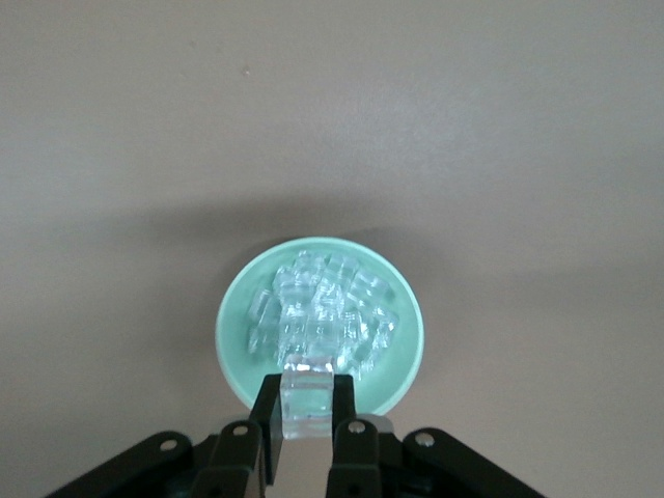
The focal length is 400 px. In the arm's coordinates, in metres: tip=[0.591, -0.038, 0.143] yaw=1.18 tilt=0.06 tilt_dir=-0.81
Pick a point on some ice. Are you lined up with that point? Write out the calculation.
Ice: at (324, 302)
Going straight down, the gripper lands at: (307, 396)
Gap right in the picture ≈ 0.001 m
Gap up in the picture ≈ 0.002 m
Picture right, in the arm's axes = (cos(yaw), sin(yaw)) = (cos(1.18), sin(1.18)) = (0.381, 0.925)
Picture up, in the arm's axes = (-sin(yaw), cos(yaw)) = (-0.925, 0.381)
Move = gap right * picture right + gap up * picture up = 0.001 * (0.381, 0.925) + 0.002 * (-0.925, 0.381) = (-0.001, 0.002) m
Target = tip + move = (0.591, -0.038) + (-0.001, 0.002) = (0.590, -0.036) m
Length of the move = sqrt((-0.001)^2 + 0.002^2) = 0.002 m
Lined up (within 0.02 m)? 0.002 < 0.02, so yes
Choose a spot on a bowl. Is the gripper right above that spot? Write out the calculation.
Bowl: at (403, 353)
Going straight down, the gripper lands at: (307, 396)
Gap right in the picture ≈ 0.056 m
Gap up in the picture ≈ -0.030 m, ignoring height (the point only appears above the landing spot because of the viewpoint)
Picture right, in the arm's axes = (cos(yaw), sin(yaw)) = (cos(1.18), sin(1.18)) = (0.381, 0.925)
Picture up, in the arm's axes = (-sin(yaw), cos(yaw)) = (-0.925, 0.381)
Move = gap right * picture right + gap up * picture up = 0.056 * (0.381, 0.925) + (-0.030) * (-0.925, 0.381) = (0.049, 0.040) m
Target = tip + move = (0.591, -0.038) + (0.049, 0.040) = (0.640, 0.002) m
Length of the move = sqrt(0.049^2 + 0.040^2) = 0.063 m
Lined up (within 0.02 m)? 0.063 >= 0.02, so no
